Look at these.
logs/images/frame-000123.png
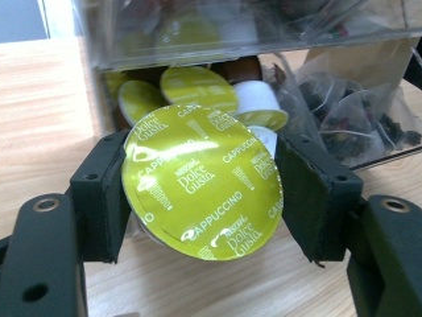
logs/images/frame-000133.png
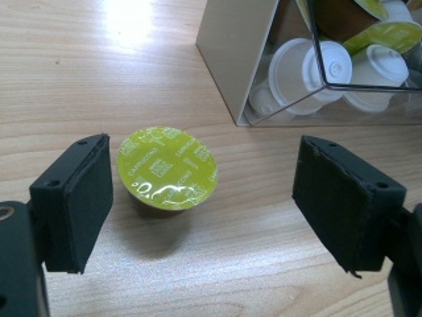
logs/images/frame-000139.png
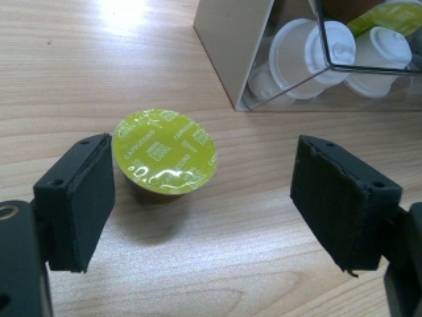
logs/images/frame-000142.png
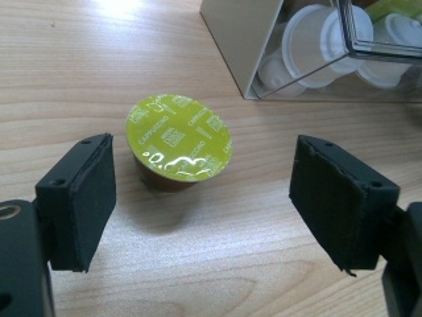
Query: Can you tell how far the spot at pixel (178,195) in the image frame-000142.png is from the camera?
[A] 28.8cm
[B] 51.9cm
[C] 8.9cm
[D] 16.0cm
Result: [D] 16.0cm
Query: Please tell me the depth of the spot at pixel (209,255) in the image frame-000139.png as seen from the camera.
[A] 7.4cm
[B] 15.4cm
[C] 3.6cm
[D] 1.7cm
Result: [B] 15.4cm
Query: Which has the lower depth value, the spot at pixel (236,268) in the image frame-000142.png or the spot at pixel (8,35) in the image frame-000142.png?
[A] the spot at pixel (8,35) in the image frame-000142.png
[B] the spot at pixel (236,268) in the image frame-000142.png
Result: [B] the spot at pixel (236,268) in the image frame-000142.png
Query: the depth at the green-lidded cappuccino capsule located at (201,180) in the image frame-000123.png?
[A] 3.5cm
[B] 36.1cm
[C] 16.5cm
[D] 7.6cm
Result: [D] 7.6cm
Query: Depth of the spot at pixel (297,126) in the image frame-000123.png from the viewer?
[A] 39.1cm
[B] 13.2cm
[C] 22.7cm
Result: [C] 22.7cm
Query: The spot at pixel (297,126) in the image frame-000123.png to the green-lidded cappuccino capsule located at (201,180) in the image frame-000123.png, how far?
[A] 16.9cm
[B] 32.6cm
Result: [A] 16.9cm
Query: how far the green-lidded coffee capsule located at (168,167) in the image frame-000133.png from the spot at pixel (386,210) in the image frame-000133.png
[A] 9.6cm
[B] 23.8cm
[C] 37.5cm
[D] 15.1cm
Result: [A] 9.6cm
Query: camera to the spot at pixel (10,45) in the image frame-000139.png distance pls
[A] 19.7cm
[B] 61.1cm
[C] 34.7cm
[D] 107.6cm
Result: [A] 19.7cm
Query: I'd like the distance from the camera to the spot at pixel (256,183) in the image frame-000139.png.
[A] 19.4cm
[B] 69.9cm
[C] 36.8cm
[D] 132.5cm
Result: [A] 19.4cm
